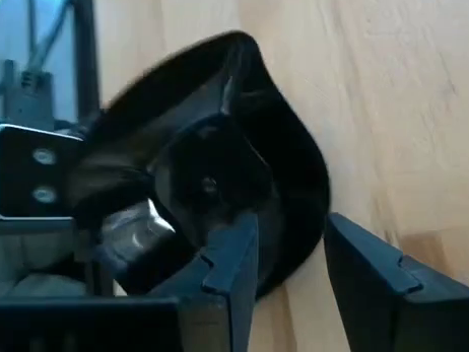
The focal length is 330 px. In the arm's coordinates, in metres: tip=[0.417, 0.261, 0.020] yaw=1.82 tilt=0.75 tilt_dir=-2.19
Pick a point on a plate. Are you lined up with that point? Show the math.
Plate: pixel (267, 150)
Going straight down, the gripper lands at: (304, 227)
Gap right in the image ≈ -0.007 m
Gap up in the image ≈ 0.025 m
Image right, in the arm's axes = (cos(yaw), sin(yaw)) = (cos(1.82), sin(1.82)) = (-0.247, 0.969)
Image up, in the arm's axes = (-sin(yaw), cos(yaw)) = (-0.969, -0.247)
Move = gap right · image right + gap up · image up = -0.007 · (-0.247, 0.969) + 0.025 · (-0.969, -0.247) = (-0.022, -0.013) m
Goal = tip + move = (0.417, 0.261) + (-0.022, -0.013) = (0.395, 0.248) m
Distance to move = √((-0.022)² + (-0.013)²) = 0.026 m
Lined up (within 0.02 m)? 0.026 ≥ 0.02, so no
